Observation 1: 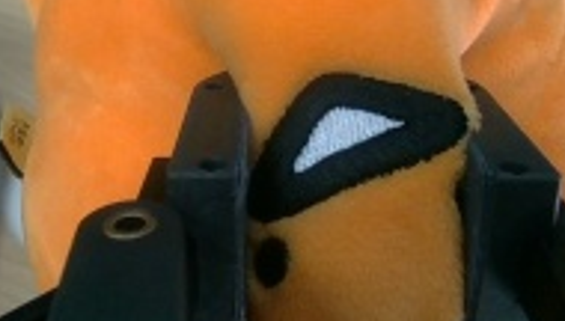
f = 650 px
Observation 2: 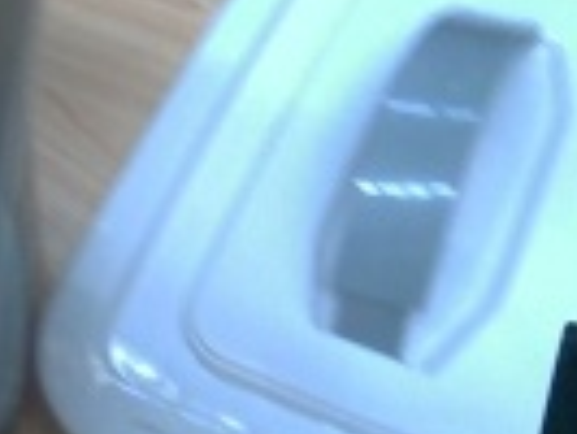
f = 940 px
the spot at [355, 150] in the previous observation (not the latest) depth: 8.3 cm
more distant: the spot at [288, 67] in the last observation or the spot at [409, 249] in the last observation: the spot at [288, 67] in the last observation
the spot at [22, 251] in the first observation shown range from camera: 32.4 cm
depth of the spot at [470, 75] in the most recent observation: 26.1 cm
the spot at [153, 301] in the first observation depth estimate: 6.3 cm
